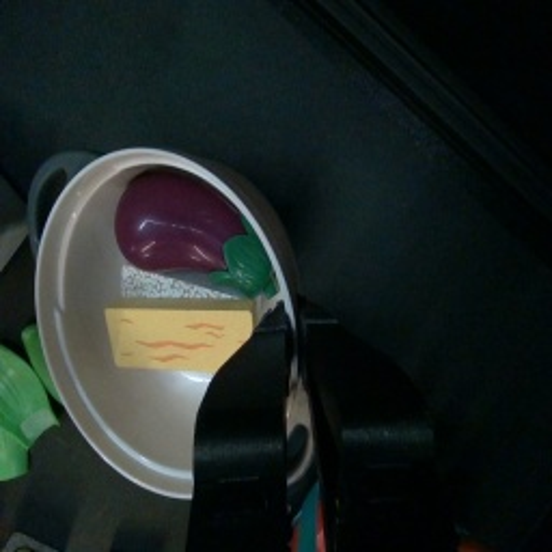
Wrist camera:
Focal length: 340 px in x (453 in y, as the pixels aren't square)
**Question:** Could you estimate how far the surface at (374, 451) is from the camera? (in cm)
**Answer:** Depth: 7.1cm.

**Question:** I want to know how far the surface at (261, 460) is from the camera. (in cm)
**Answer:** Depth: 7.1cm.

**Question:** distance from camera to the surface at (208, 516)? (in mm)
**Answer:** It's 68mm away.

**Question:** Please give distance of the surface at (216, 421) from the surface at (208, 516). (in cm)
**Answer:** My estimate is 1.4cm.

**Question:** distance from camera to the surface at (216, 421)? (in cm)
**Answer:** I'd say 7.3cm.

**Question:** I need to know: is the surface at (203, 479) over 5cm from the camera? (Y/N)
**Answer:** Y

